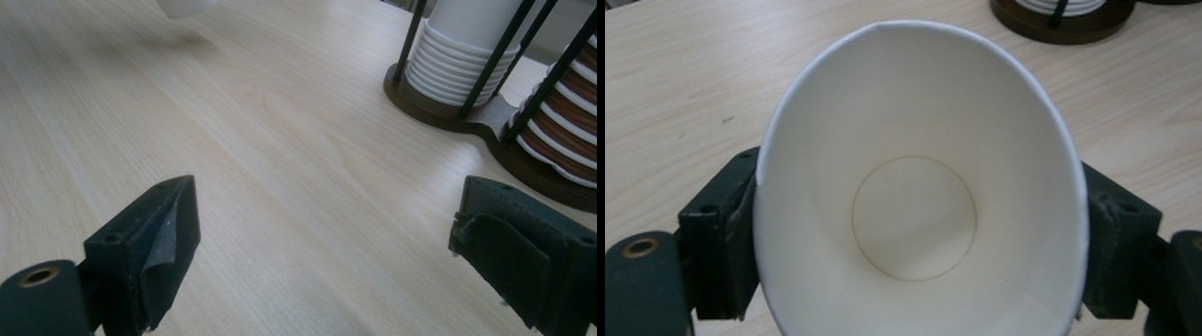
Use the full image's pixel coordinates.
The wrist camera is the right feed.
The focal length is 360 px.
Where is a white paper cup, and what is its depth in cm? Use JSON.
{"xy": [918, 209], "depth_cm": 13.4}
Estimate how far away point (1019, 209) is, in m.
0.09
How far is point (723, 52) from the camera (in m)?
0.30
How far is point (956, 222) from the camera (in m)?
0.13
